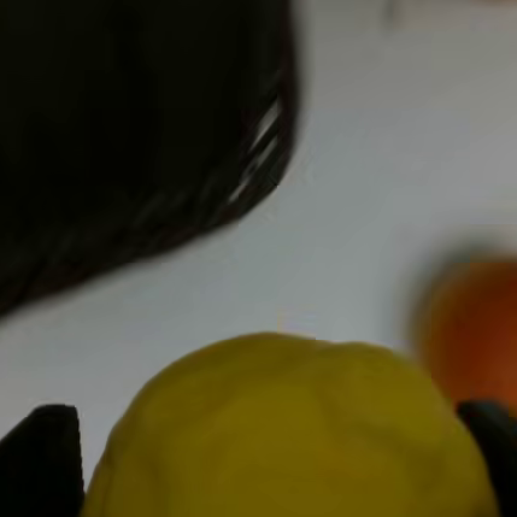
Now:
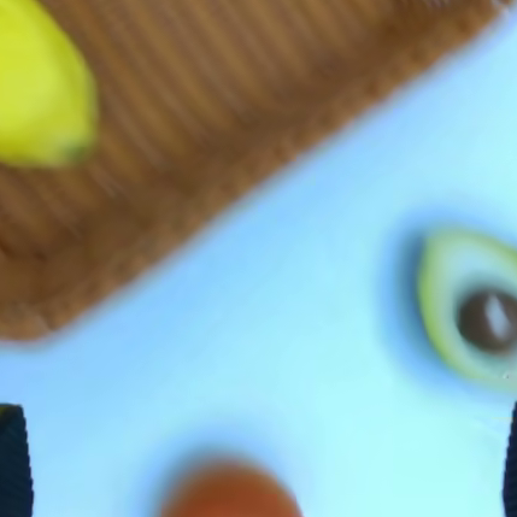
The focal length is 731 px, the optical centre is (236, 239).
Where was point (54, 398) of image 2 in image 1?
[409, 122]
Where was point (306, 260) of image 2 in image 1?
out of view
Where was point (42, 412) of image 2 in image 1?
[393, 131]
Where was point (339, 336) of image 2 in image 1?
out of view
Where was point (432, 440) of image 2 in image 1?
out of view
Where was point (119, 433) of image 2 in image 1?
[458, 184]
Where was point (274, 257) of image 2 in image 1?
out of view
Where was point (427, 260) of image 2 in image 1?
out of view
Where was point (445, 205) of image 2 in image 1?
out of view
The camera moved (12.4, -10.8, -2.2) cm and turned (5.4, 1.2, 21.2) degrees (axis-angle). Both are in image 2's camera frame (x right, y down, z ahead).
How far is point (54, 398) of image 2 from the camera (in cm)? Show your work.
Same point in image 1: (409, 122)
Lens distortion: small
Corrected for the turn = (409, 122) rotated by (-5.4, -1.2, -21.2) degrees = (350, 140)
Shift in x = 350 - 54 = 296 px
Pixels from centre = 350 - 236 = 114 px
Depth = (focal length * move right - pixels from centre * move ahead) / shift = (731 * 12.4 - 114 * (-2.2)) / 296 = (9064.4 - (-250.8)) / 296 = 9315.2 / 296 = 31.5 cm
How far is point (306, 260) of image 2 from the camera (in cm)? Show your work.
Same point in image 1: out of view, so can't triangulate
Depth by eye ~ 34.7 cm
